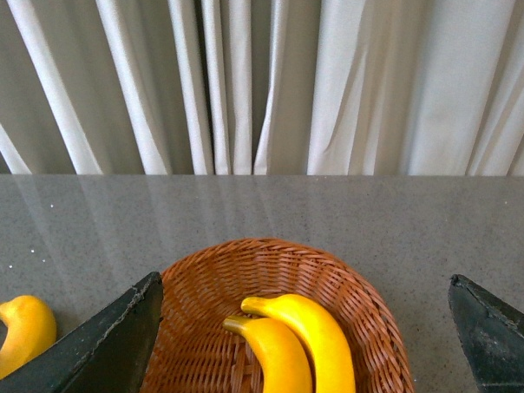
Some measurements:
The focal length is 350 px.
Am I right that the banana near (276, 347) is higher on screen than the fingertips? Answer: No.
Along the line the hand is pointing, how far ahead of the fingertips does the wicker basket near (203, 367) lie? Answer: 0.120 m.
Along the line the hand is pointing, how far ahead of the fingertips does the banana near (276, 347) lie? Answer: 0.114 m.
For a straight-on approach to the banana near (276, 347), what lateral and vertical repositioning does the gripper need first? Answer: 0.010 m left; 0.176 m down.
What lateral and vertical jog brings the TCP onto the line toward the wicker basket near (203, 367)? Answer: 0.076 m left; 0.213 m down.
